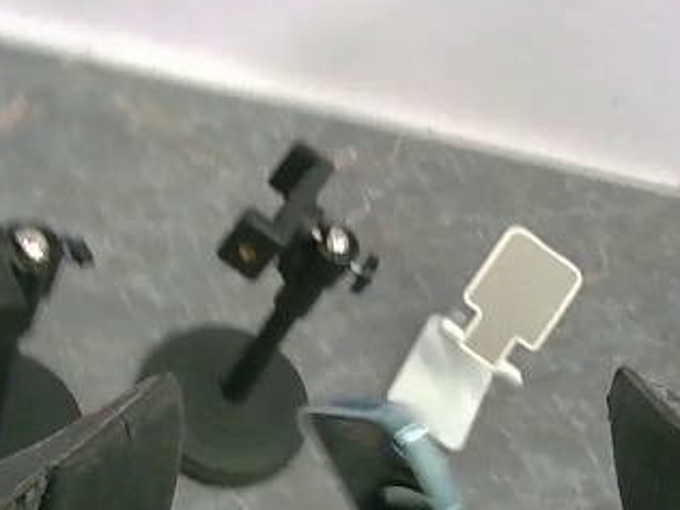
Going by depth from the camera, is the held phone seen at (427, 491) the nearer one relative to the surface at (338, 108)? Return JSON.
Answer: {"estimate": true}
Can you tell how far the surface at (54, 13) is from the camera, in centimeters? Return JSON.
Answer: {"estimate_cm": 69.2}
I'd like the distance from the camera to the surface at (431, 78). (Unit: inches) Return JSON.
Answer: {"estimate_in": 32.3}
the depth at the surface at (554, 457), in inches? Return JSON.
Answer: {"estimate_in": 25.2}
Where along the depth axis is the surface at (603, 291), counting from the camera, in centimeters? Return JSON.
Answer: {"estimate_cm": 80.4}
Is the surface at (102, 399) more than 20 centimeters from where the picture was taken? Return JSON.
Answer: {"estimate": true}
